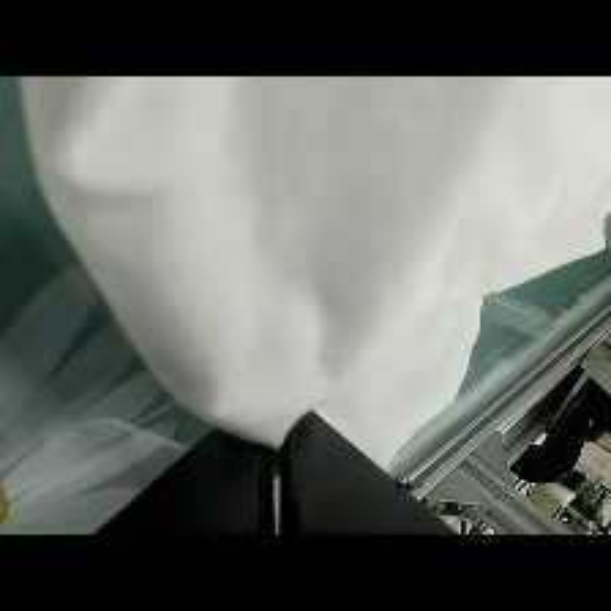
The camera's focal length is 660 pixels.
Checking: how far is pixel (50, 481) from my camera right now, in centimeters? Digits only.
14.3
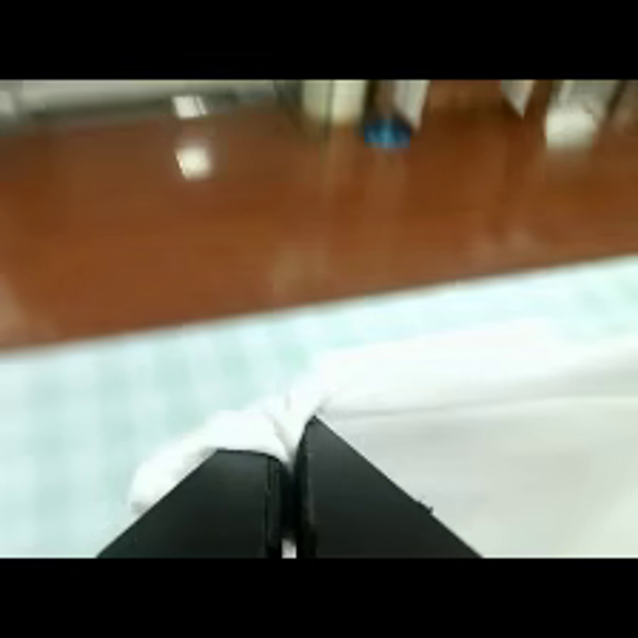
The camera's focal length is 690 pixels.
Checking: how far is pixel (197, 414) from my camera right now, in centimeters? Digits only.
81.8
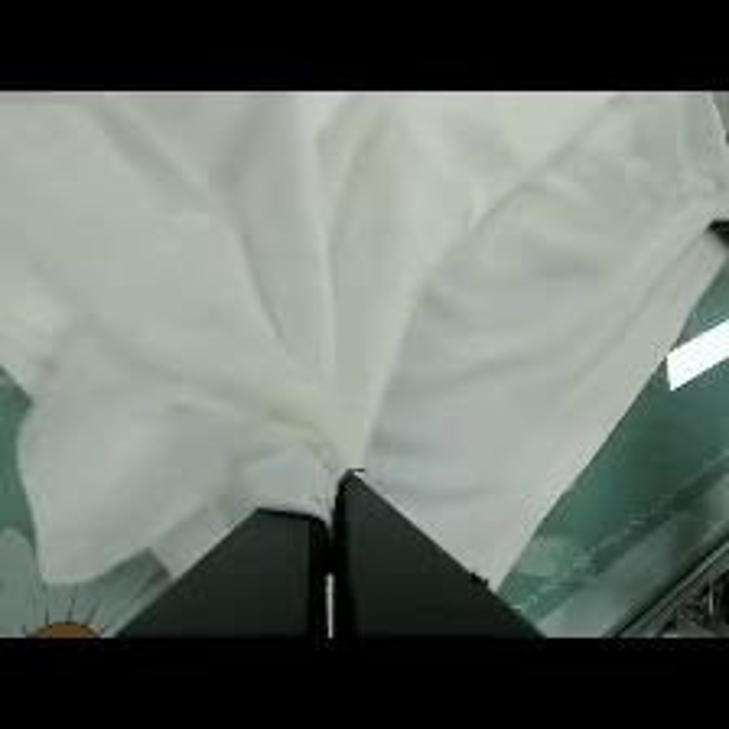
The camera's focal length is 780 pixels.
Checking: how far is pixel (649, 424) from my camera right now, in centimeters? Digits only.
55.7
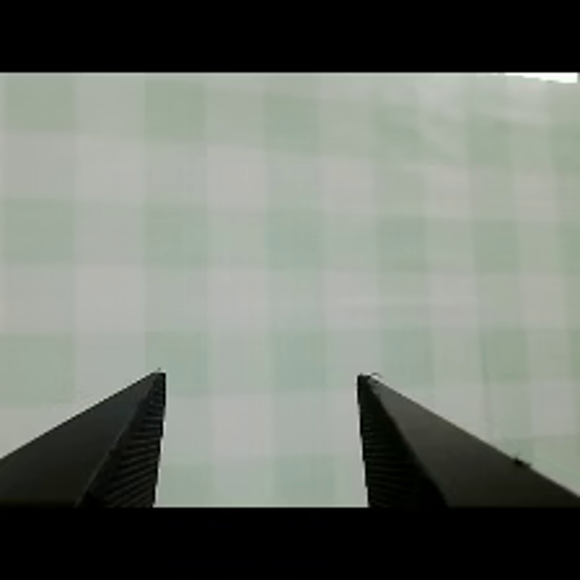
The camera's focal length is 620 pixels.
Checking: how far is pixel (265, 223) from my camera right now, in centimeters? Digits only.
39.7
